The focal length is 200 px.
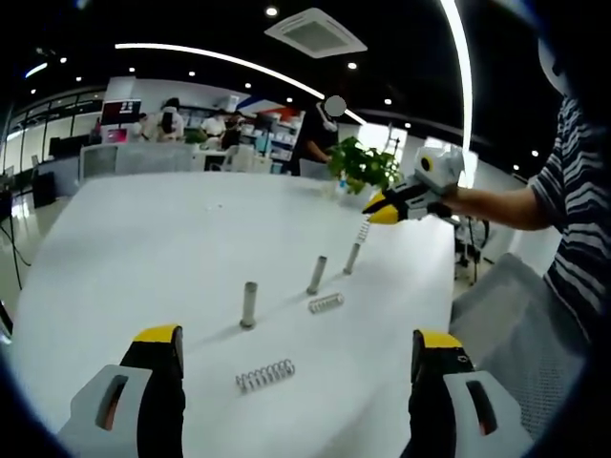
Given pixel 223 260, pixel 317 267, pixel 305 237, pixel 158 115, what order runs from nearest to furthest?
pixel 317 267 < pixel 223 260 < pixel 305 237 < pixel 158 115

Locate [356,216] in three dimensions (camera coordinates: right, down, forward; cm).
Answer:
(21.0, -8.0, 76.9)

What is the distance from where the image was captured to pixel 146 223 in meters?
0.338

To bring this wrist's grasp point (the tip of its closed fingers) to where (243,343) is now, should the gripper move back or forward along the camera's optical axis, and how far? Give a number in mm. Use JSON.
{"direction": "forward", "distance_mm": 63}

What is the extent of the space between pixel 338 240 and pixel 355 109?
17.465 feet

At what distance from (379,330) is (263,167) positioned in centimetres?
327.8

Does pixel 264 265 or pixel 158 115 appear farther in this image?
pixel 158 115

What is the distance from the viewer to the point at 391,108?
373.9 cm

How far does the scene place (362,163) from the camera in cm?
85.4

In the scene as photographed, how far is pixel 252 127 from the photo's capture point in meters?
3.730

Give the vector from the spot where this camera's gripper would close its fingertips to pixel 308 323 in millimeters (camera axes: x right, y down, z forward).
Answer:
(4, 45, 109)

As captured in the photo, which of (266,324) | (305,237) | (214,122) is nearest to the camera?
(266,324)

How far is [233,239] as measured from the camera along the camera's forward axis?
1.216 feet

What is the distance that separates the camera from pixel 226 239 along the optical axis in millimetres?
370

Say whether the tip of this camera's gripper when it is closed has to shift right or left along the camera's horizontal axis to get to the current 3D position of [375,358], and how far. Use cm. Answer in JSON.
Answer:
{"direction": "right", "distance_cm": 7.9}

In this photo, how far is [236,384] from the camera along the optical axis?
0.134m

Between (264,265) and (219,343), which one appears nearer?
(219,343)

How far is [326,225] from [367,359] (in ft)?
1.376

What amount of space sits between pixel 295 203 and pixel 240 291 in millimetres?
516

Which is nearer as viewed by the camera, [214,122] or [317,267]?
[317,267]

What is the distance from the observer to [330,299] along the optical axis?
266 millimetres

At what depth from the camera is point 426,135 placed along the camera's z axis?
381.9 centimetres

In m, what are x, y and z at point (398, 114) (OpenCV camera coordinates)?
(2.315, -2.960, 3.840)

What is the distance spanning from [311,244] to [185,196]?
0.432m

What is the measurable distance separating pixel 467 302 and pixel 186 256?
0.538m

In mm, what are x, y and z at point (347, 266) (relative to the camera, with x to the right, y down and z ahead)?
(80, 53, 351)

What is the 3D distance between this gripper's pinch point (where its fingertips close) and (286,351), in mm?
90
